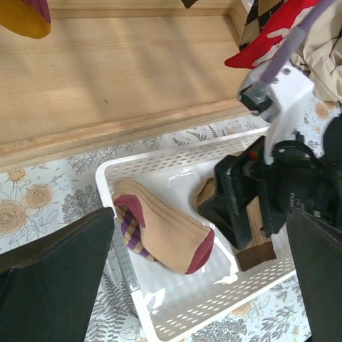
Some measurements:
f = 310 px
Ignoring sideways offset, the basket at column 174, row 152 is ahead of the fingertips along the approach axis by 19.5 centimetres.
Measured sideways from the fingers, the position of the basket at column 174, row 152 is 3.8 centimetres to the left.
